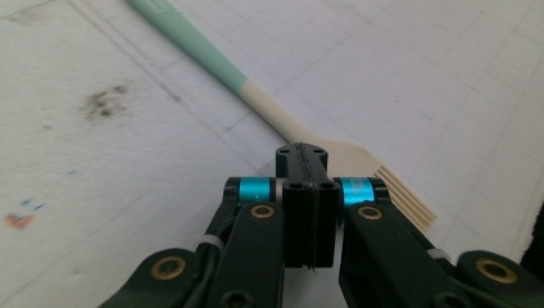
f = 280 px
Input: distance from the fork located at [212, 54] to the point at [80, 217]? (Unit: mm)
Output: 96 mm
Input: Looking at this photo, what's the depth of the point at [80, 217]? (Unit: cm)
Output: 10.0 cm
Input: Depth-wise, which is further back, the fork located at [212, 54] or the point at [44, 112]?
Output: The fork located at [212, 54]
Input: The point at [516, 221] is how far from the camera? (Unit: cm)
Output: 12.0 cm
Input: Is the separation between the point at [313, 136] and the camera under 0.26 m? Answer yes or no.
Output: Yes
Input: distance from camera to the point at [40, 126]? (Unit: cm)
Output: 11.5 cm
